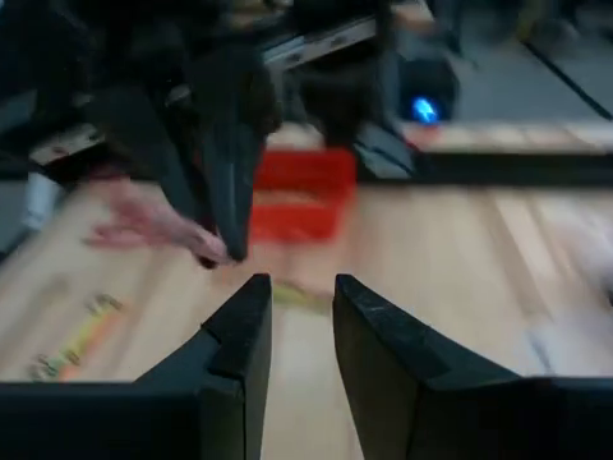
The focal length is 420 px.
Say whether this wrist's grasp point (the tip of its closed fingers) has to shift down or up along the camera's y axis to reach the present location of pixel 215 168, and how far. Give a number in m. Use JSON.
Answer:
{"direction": "up", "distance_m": 0.040}

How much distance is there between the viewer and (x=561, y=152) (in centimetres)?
56.3

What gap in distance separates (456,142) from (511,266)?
0.848 ft

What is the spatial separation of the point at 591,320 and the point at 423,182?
9.10 inches

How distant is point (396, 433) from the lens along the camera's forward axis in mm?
71

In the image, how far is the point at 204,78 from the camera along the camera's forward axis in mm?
154

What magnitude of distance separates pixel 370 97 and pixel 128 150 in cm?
35.9

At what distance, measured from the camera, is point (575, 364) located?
0.329 m

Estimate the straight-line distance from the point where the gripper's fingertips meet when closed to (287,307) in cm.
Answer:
27.4

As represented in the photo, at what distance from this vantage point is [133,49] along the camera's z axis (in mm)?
163

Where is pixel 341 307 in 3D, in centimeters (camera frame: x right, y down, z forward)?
(0.8, 1.8, 9.8)

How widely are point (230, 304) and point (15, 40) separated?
538 millimetres

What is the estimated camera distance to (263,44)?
174mm

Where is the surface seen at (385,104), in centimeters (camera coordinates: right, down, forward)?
(9.2, -15.0, 50.2)

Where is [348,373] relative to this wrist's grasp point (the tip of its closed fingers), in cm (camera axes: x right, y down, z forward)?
(0.8, 1.5, -1.6)

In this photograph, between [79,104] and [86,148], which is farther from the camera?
[86,148]

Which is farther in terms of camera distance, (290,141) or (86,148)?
(290,141)

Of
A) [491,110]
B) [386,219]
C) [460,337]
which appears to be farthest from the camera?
[491,110]

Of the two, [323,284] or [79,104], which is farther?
[323,284]

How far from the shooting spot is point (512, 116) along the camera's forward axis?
2663 mm

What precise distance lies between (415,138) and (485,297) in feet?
1.023

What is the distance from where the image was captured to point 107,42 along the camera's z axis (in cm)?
16.4

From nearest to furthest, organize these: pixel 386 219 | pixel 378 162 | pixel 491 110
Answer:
1. pixel 386 219
2. pixel 378 162
3. pixel 491 110

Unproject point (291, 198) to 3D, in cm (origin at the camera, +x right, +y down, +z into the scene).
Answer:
(-1.9, -3.9, 51.4)

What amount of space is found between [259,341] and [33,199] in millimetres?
538

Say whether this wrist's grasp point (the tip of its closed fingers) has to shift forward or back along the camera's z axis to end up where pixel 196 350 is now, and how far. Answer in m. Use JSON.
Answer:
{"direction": "back", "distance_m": 0.045}

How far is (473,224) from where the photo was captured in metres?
0.472
